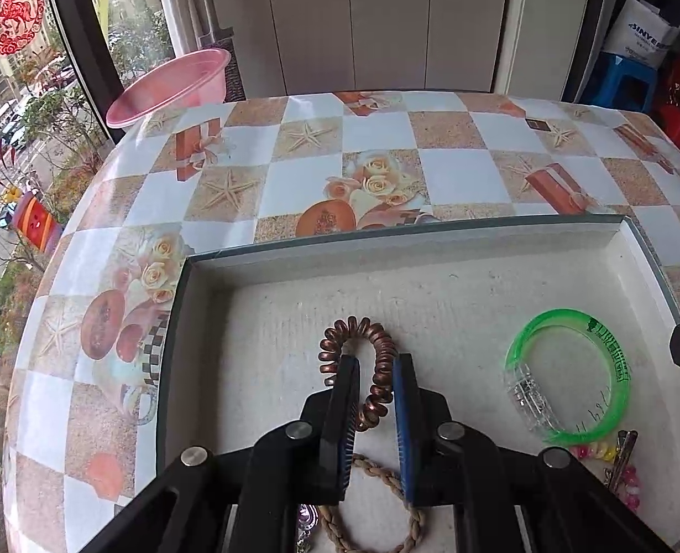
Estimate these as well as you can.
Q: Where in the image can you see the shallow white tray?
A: (x=430, y=242)
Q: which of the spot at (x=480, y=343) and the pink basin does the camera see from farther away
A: the pink basin
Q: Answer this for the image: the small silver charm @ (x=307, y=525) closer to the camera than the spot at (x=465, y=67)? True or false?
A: true
